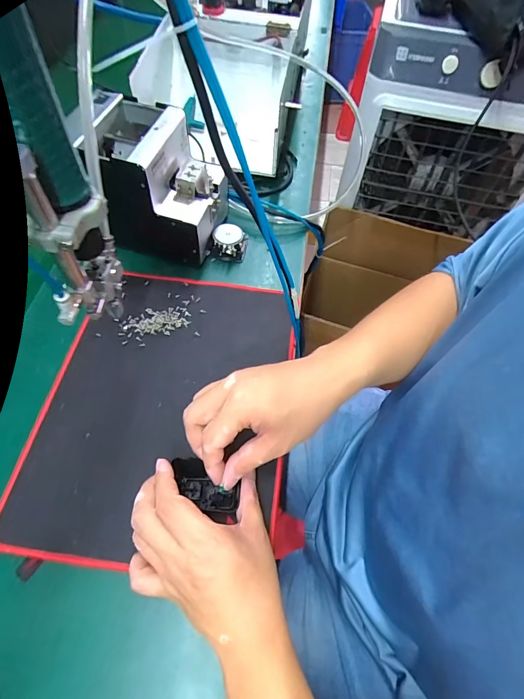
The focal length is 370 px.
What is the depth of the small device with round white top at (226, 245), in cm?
53.2
